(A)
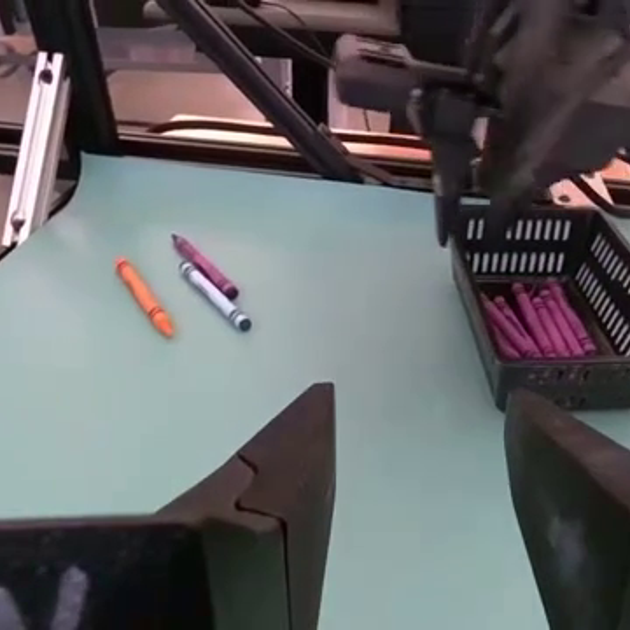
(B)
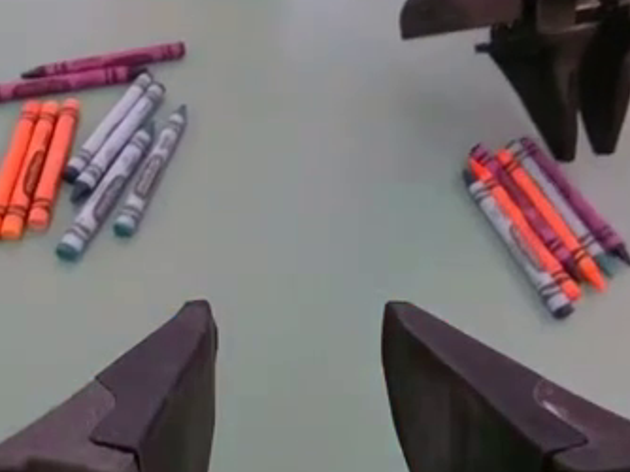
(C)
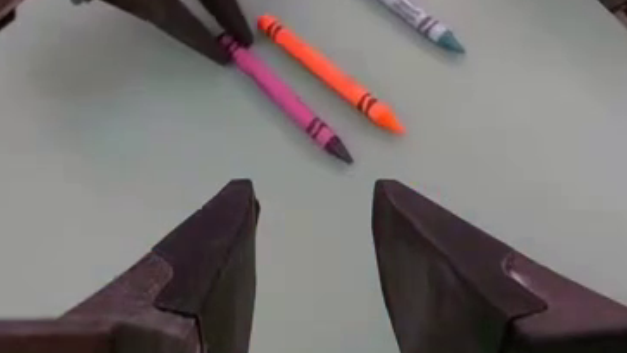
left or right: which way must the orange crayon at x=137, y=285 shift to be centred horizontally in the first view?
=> Right
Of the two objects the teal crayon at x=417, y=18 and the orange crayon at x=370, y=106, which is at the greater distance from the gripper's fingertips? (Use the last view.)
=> The teal crayon
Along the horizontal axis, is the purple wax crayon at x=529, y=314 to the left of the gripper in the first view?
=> No
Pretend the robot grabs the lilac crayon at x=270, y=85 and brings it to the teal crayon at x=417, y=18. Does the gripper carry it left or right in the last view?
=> Right
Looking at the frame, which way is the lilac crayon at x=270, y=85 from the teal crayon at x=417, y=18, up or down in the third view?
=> Down
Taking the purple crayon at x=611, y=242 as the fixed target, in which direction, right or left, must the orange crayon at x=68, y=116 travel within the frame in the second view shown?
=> Right
